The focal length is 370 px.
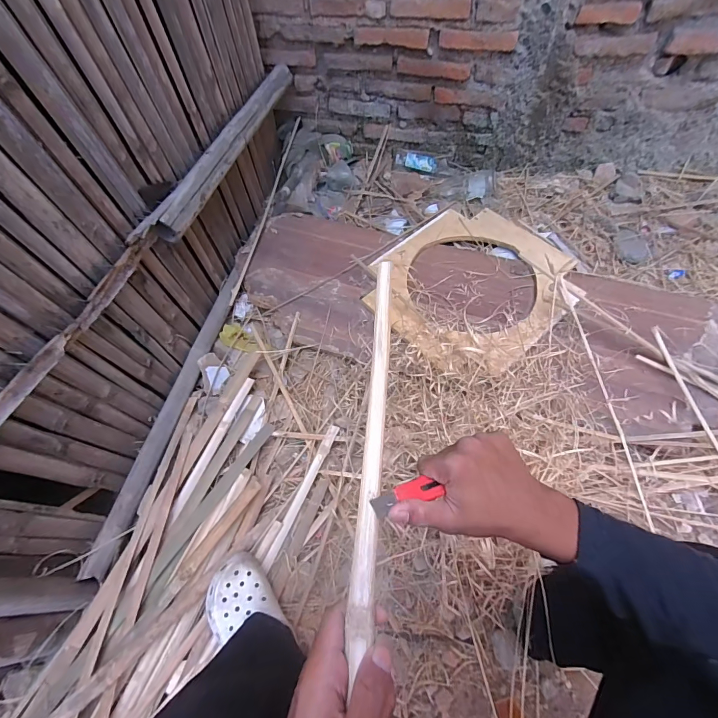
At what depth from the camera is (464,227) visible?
102.6 centimetres

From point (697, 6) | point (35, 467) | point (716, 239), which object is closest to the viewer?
point (35, 467)

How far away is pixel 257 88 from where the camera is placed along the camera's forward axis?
40.17 inches

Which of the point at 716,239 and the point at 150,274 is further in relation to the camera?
the point at 716,239

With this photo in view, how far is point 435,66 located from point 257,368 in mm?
979

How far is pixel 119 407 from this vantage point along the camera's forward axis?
2.423 ft

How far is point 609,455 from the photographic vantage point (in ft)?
2.385

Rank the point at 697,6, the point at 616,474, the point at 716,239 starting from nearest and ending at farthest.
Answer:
the point at 616,474 < the point at 697,6 < the point at 716,239

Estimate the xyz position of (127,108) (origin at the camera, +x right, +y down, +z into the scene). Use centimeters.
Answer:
(-41.7, -45.0, 65.8)

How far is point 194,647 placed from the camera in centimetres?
62.5

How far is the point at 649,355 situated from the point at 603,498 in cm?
31.8

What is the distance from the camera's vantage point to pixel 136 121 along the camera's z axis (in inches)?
26.78

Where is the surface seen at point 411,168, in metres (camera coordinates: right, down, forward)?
(0.176, -0.635, 1.221)

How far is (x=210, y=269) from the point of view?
0.968 m

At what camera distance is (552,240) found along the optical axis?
3.313ft

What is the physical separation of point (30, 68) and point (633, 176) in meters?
1.438

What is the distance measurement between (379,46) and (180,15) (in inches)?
21.71

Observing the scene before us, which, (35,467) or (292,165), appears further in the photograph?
(292,165)

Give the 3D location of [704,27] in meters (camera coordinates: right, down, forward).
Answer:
(0.833, -0.797, 0.881)

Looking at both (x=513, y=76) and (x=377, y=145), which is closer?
(x=513, y=76)

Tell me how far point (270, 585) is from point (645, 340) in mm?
894

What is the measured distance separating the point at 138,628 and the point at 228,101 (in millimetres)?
1148

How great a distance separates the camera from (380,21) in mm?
986
